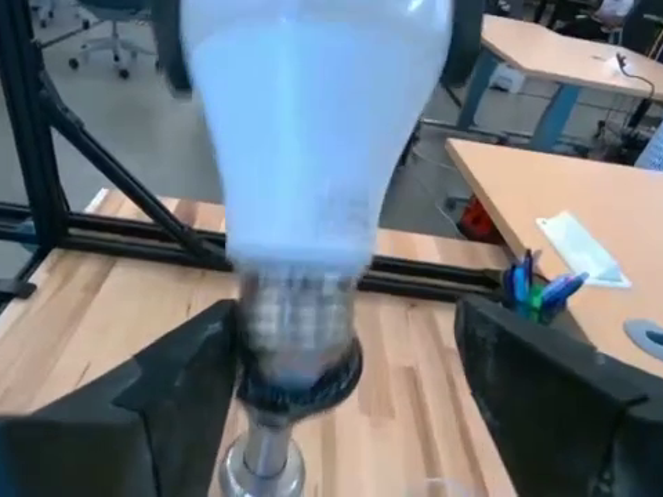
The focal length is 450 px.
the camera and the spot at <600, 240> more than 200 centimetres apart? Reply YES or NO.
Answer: NO.
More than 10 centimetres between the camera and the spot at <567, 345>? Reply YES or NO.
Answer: NO.
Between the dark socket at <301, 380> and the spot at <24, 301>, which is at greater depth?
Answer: The spot at <24, 301> is deeper.
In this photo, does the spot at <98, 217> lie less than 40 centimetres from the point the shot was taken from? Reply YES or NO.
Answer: NO.
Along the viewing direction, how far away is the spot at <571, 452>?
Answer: 6.9 centimetres or so.
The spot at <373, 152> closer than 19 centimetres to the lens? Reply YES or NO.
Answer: YES.
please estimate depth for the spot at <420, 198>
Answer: Roughly 245.4 centimetres from the viewpoint.
